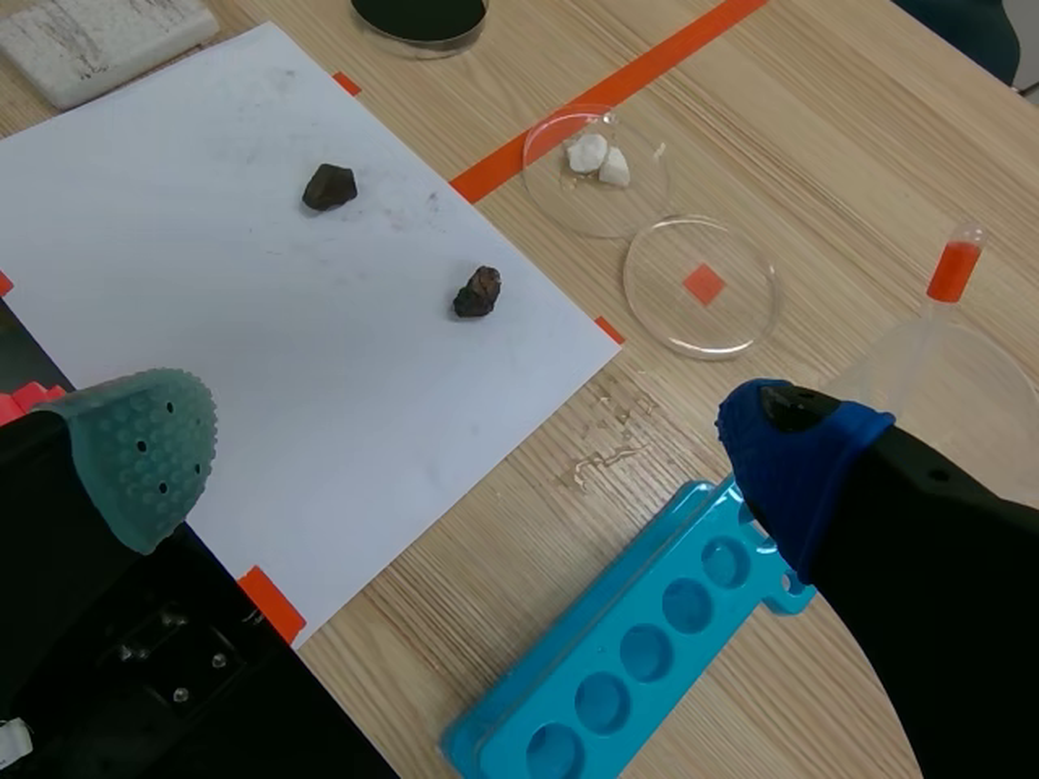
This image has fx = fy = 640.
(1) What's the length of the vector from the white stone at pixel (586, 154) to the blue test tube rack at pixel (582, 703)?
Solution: 289 mm
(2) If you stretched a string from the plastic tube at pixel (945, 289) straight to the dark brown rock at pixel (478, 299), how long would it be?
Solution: 202 mm
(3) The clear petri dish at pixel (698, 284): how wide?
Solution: 92 mm
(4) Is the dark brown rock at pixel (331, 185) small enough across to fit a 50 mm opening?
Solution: yes
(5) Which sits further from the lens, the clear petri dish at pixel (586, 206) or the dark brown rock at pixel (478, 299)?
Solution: the clear petri dish
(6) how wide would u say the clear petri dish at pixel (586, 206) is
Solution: 89 mm
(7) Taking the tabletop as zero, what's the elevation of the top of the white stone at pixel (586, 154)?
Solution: 15 mm
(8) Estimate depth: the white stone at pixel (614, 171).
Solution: 374 mm
